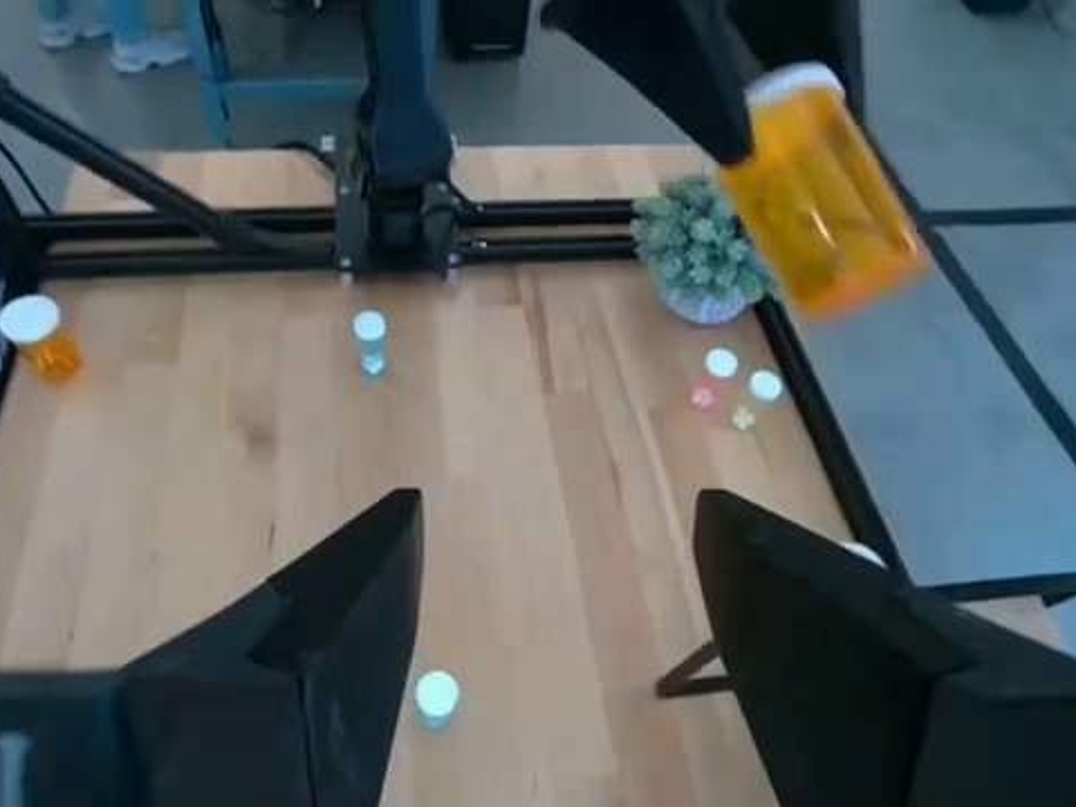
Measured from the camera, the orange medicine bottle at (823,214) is 21 centimetres away.
